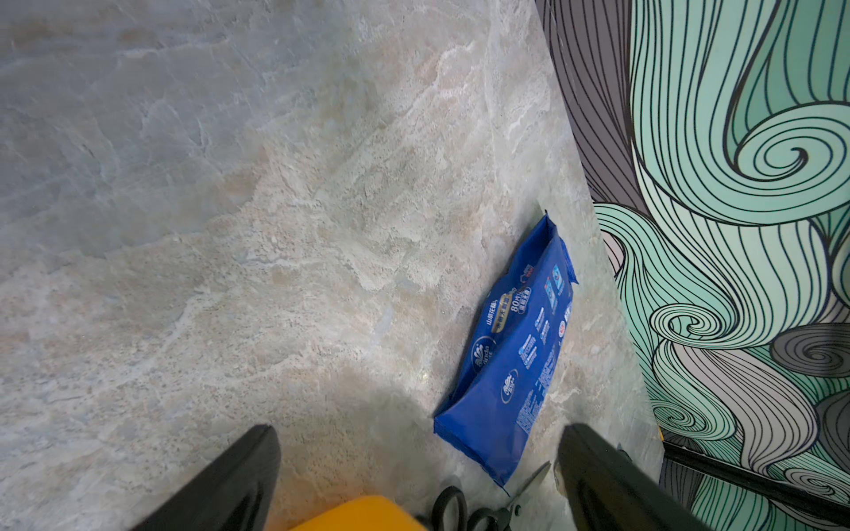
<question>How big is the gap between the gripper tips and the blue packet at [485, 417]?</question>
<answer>Roughly 16.8 cm.</answer>
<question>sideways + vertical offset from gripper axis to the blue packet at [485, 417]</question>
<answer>5.4 cm right; 12.1 cm down.</answer>
